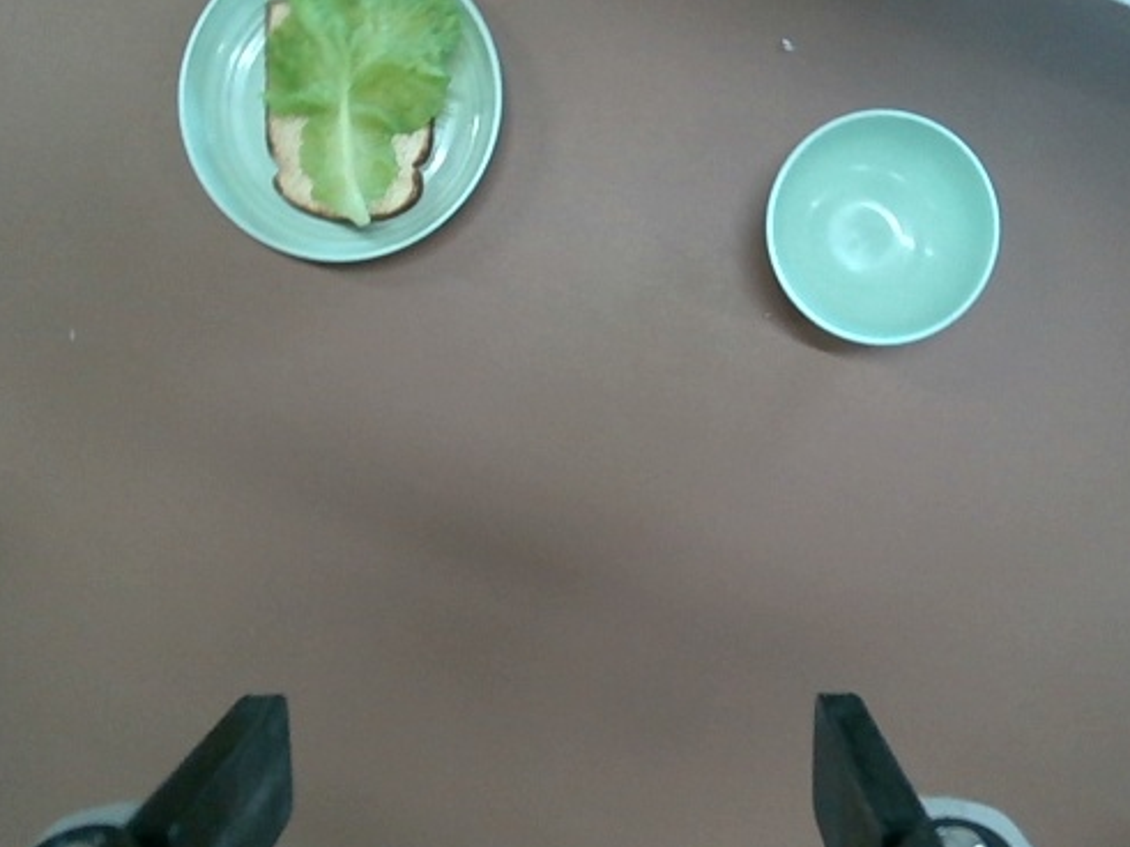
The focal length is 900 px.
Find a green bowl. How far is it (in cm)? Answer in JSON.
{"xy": [884, 229], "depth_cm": 54.9}
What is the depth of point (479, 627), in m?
0.574
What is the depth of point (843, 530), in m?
0.568
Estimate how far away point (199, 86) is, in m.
0.553
